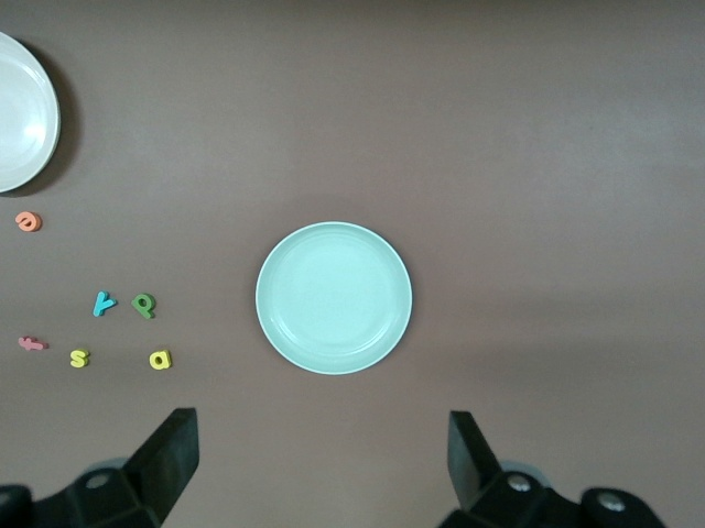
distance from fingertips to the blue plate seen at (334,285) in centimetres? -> ~39.9 cm
